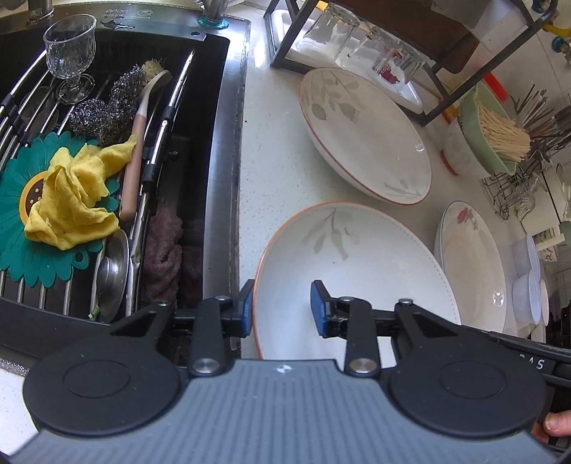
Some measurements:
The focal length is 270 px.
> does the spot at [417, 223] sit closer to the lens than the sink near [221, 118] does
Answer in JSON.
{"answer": false}
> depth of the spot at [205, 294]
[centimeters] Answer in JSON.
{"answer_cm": 17.2}
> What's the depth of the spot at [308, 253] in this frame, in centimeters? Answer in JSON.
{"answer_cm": 20.0}
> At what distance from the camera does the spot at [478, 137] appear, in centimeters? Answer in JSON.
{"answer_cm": 30.5}
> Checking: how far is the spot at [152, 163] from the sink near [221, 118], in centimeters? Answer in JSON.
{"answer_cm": 7.7}
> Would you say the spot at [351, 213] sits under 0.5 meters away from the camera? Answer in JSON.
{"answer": true}
